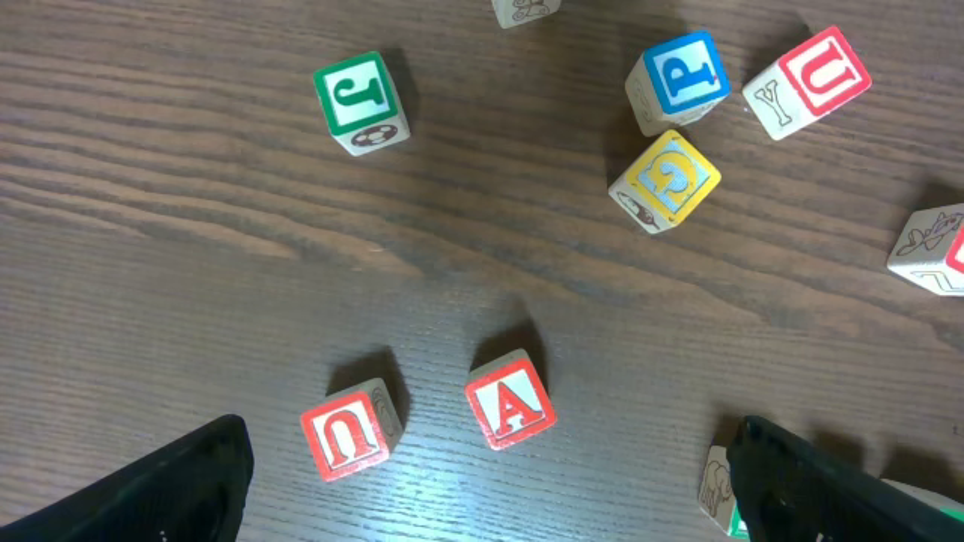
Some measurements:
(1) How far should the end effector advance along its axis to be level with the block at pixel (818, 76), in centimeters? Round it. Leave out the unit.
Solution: 15
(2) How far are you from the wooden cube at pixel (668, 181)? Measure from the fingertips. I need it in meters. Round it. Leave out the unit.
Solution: 0.15
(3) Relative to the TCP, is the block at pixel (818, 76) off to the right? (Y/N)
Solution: Y.
